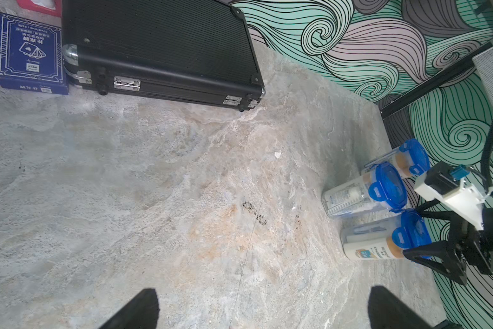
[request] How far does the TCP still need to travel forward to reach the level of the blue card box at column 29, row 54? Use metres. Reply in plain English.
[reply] 0.240 m.
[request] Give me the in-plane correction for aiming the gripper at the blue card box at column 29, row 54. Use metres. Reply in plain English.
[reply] Needs 0.293 m left and 0.092 m up to point at the blue card box at column 29, row 54.
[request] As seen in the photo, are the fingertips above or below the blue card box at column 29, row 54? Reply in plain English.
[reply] In the photo, the fingertips are below the blue card box at column 29, row 54.
